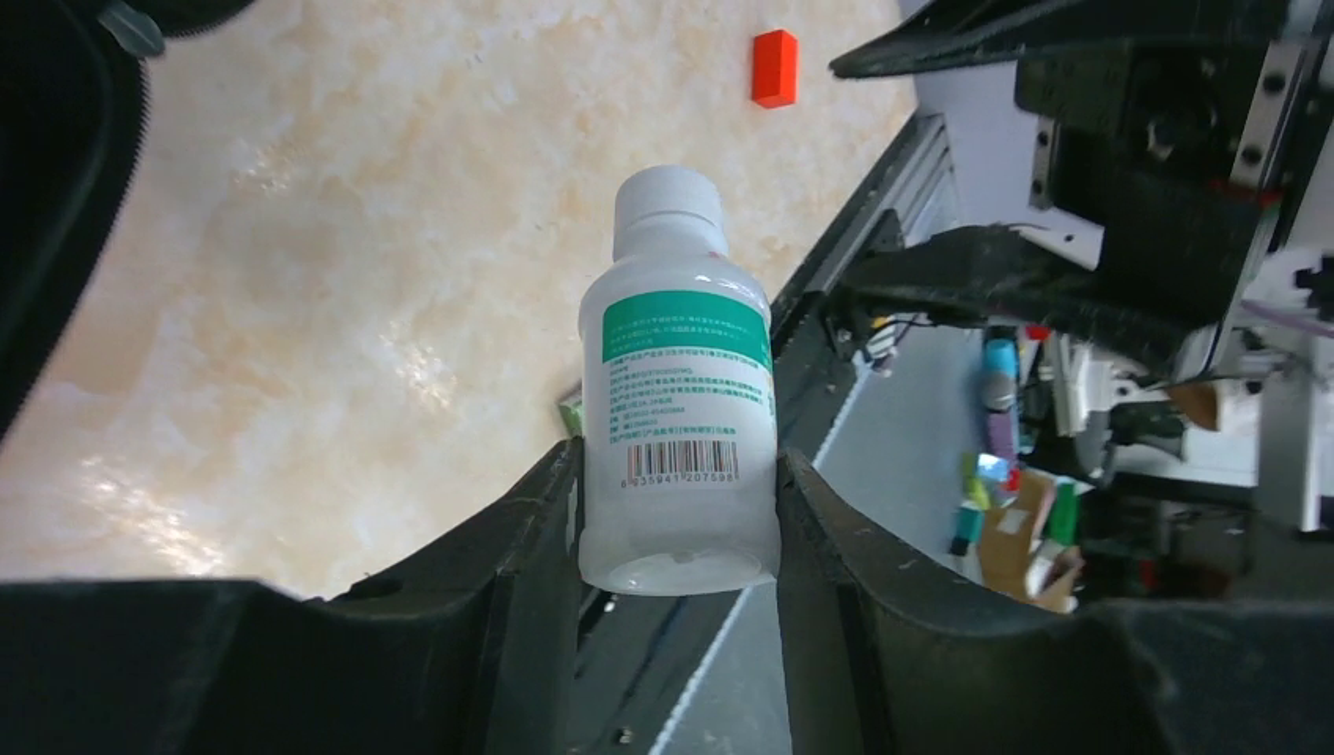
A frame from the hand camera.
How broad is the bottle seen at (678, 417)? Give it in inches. 1.6 in
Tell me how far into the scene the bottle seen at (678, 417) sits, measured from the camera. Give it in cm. 13.0 cm
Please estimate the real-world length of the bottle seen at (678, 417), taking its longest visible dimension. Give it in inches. 4.0 in
